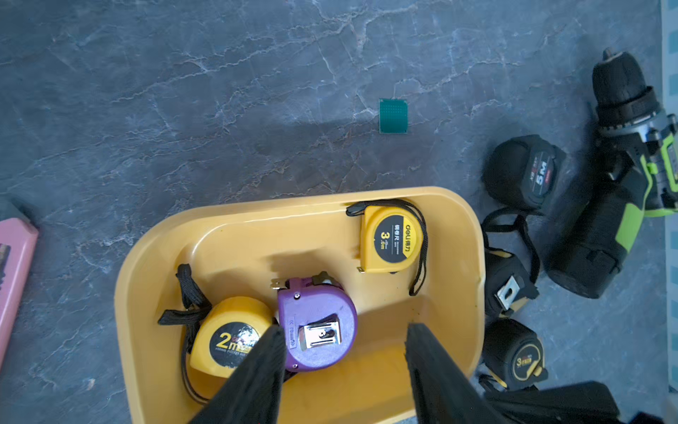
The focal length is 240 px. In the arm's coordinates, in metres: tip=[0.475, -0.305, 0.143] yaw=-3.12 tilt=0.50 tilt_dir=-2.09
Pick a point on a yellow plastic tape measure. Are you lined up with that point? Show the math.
Yellow plastic tape measure: pixel (234, 325)
Spot straight below the gripper: (303, 260)
Offset right in the picture ≈ -0.056 m
Offset up in the picture ≈ -0.038 m
Picture right, in the arm's axes = (cos(yaw), sin(yaw)) = (cos(-3.12), sin(-3.12)) = (-1.000, -0.022)
Picture up, in the arm's axes = (-sin(yaw), cos(yaw)) = (0.022, -1.000)
Move = offset right · picture right + offset up · picture up = -0.056 · (-1.000, -0.022) + (-0.038) · (0.022, -1.000) = (0.055, 0.039) m
New position = tip + move = (0.475, -0.305) + (0.055, 0.039) = (0.530, -0.266) m
Length of the move = √(0.055² + 0.039²) = 0.067 m
Lined up (within 0.02 m)? 0.067 ≥ 0.02, so no
